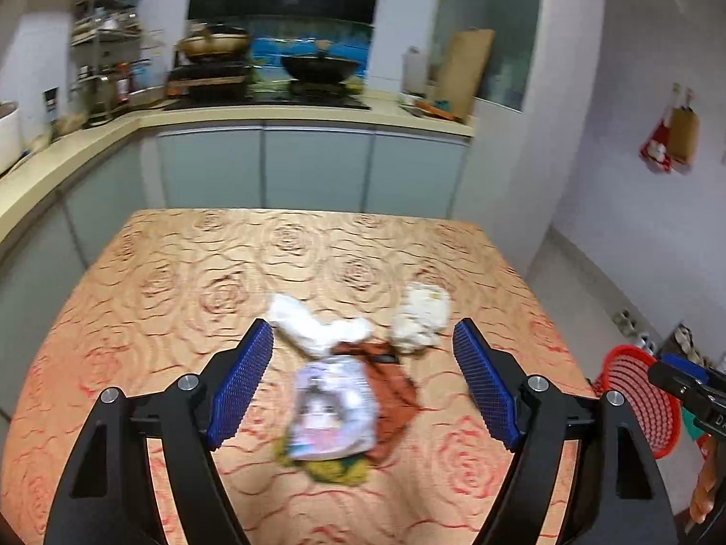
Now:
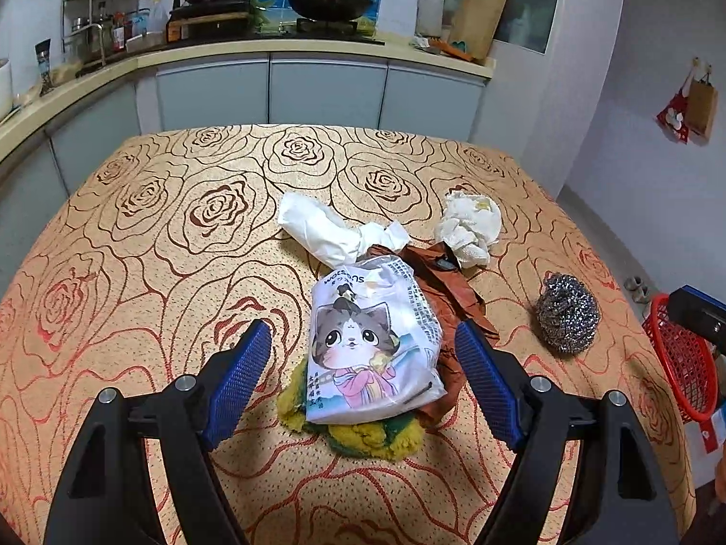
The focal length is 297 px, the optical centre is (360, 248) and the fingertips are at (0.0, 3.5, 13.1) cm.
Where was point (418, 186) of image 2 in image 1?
[387, 274]
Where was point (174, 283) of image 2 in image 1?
[194, 360]
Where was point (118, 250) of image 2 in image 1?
[144, 327]
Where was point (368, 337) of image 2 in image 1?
[329, 410]
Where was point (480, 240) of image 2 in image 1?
[425, 330]
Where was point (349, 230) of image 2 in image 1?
[324, 326]
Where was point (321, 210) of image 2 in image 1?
[302, 309]
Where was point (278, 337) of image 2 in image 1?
[273, 402]
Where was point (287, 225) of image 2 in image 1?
[278, 322]
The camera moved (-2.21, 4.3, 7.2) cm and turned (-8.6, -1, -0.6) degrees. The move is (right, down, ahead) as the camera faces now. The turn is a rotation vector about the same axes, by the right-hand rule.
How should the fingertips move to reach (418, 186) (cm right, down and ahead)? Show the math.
In image 1: (387, 274)
Lens distortion: small
With the camera's turn undone = (387, 274) rotated by (8.6, 1, 0.6) degrees = (392, 230)
Shift in y = 230 - 186 = 44 px
Pixels from centre = 230 - 248 = -18 px
Depth = (focal length * move down - pixels from centre * move ahead) / shift = (297 * 4.3 - (-18) * 7.2) / 44 = (1277.1 - (-129.6)) / 44 = 1406.7 / 44 = 32.0 cm
Right of the camera ≈ 6.4 cm
Down from the camera ≈ -6.9 cm
Offset = (right, down, depth) - fingertips = (6.4, -6.9, 32.0) - (0.0, 3.5, 13.1) = (6.4, -10.4, 18.9) cm
Between the fingers? no
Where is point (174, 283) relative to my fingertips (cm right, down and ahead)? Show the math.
In image 1: (194, 360)
Lens distortion: too large to triangulate
Estimated depth ≈ 18.0 cm
Right of the camera ≈ -13.2 cm
Down from the camera ≈ 2.4 cm
Offset = (right, down, depth) - fingertips = (-13.2, 2.4, 18.0) - (0.0, 3.5, 13.1) = (-13.2, -1.1, 4.9) cm
Between the fingers? no
